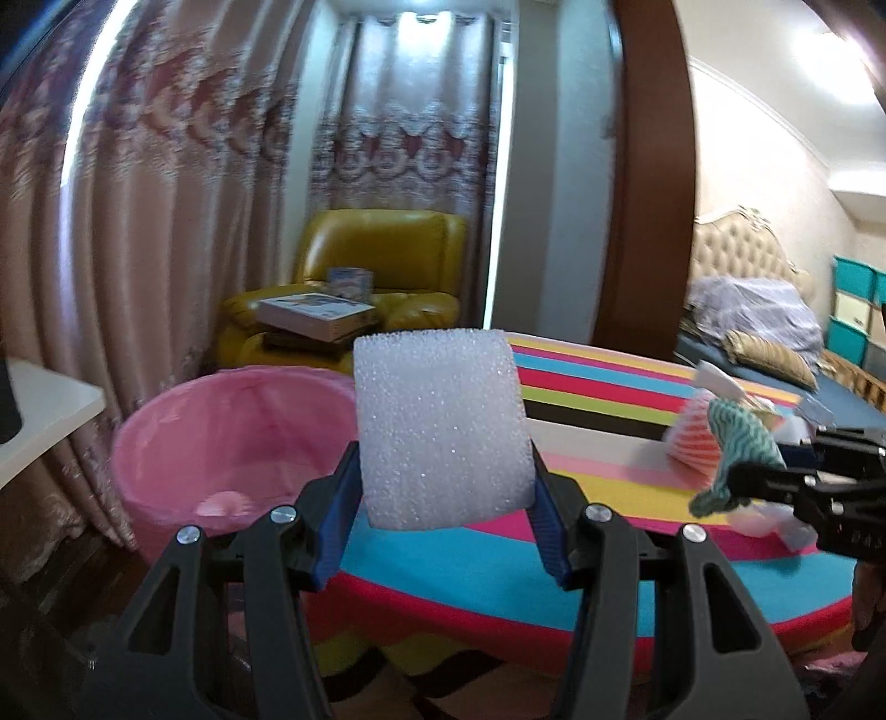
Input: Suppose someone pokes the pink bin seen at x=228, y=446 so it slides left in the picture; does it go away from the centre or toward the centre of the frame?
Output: away from the centre
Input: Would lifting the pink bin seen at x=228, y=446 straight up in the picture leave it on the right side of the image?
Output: no
